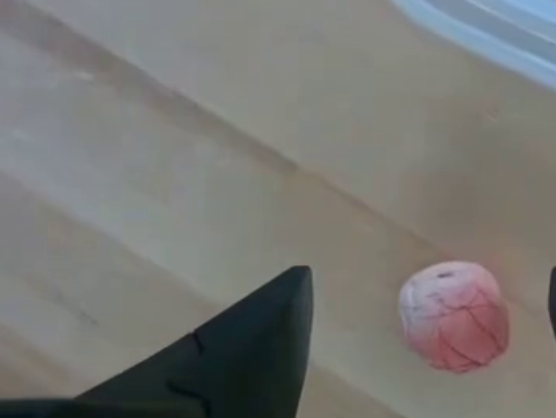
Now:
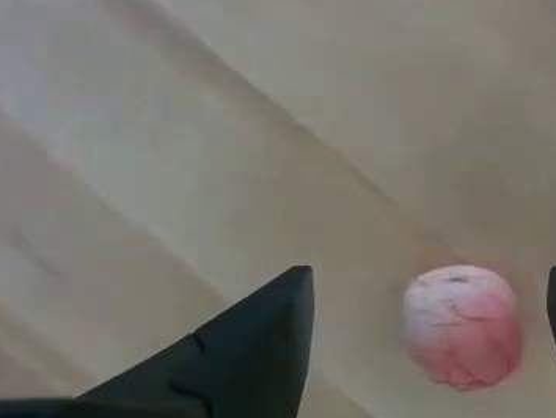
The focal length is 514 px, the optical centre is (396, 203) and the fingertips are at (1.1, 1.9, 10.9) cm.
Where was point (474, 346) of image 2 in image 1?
[464, 332]
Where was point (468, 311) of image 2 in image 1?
[455, 302]
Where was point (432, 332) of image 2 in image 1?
[425, 324]
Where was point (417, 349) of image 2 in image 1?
[413, 341]
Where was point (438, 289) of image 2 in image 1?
[428, 286]
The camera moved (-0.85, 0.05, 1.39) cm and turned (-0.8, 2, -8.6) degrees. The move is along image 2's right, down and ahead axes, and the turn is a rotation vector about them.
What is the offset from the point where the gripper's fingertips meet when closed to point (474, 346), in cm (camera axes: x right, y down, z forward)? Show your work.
Same point in image 1: (464, 332)
Lens distortion: small
Corrected for the turn = (464, 332) rotated by (0.8, -2, 8.6) degrees = (426, 331)
Parallax in x = 426 − 474 = -48 px
Pixels from centre = 426 − 396 = 30 px
Depth = (focal length × move right − pixels from centre × move ahead) / parallax = (514 × (-0.85) − 30 × 1.39) / (-48) = (-436.9 − 41.7) / (-48) = -478.6 / (-48) = 10.0 cm
Right of the camera = (x − centre x) × depth / focal length = (474 − 396) × 10.0 / 514 = 1.5 cm
Down from the camera = (y − centre y) × depth / focal length = (346 − 203) × 10.0 / 514 = 2.8 cm
From the fingertips = (right, down, depth) − fingertips = (1.5, 2.8, 10.0) − (1.1, 1.9, 10.9) = (0.4, 0.9, -0.9) cm
Would closing now pinch that exact spot? yes
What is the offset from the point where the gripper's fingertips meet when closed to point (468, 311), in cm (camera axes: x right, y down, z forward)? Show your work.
Same point in image 1: (455, 302)
Lens distortion: small
Corrected for the turn = (455, 302) rotated by (0.8, -2, 8.6) degrees = (422, 301)
Parallax in x = 422 − 468 = -46 px
Pixels from centre = 422 − 396 = 26 px
Depth = (focal length × move right − pixels from centre × move ahead) / parallax = (514 × (-0.85) − 26 × 1.39) / (-46) = (-436.9 − 36.14) / (-46) = -473.04 / (-46) = 10.3 cm
Right of the camera = (x − centre x) × depth / focal length = (468 − 396) × 10.3 / 514 = 1.4 cm
Down from the camera = (y − centre y) × depth / focal length = (311 − 203) × 10.3 / 514 = 2.2 cm
From the fingertips = (right, down, depth) − fingertips = (1.4, 2.2, 10.3) − (1.1, 1.9, 10.9) = (0.3, 0.3, -0.6) cm
Would closing now pinch that exact spot? yes
